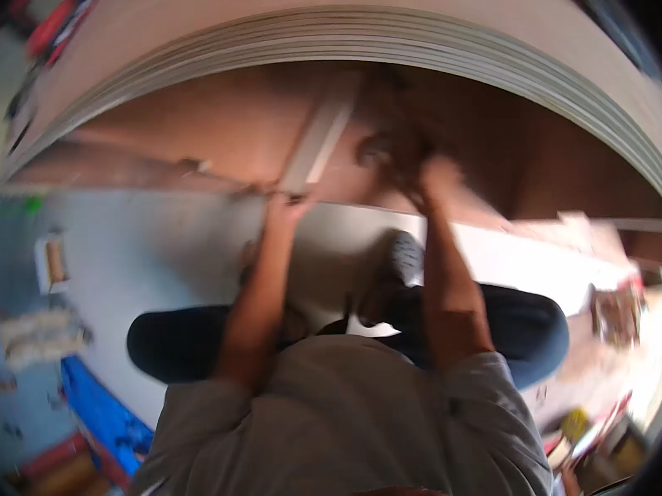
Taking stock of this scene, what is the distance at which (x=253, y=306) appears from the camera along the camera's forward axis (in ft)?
1.268

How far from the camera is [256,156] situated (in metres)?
0.572

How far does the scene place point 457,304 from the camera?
1.018ft

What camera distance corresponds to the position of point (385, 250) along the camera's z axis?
672 millimetres

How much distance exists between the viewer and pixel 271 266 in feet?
1.434

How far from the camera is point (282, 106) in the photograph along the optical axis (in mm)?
544

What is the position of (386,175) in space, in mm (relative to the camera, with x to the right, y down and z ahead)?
(133, -173, 582)

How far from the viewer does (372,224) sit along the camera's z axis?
2.258ft

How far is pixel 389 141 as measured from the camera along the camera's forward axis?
1.863ft

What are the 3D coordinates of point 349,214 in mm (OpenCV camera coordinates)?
(52, -95, 710)

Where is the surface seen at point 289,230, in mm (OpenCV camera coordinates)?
(-79, -33, 482)

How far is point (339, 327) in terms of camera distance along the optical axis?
46.5 cm

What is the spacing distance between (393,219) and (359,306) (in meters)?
0.251
